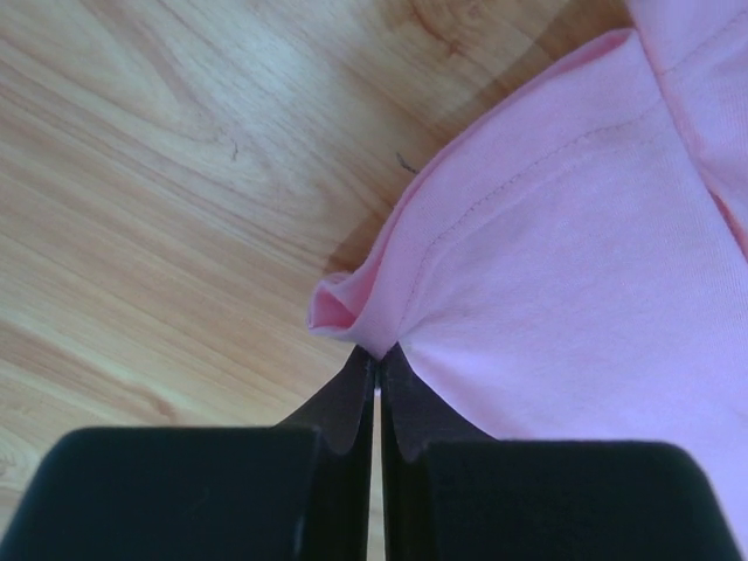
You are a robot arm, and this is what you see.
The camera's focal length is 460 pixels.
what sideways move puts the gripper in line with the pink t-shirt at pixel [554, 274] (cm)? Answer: 5.2 centimeters right
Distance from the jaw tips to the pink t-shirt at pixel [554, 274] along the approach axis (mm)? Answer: 8 millimeters
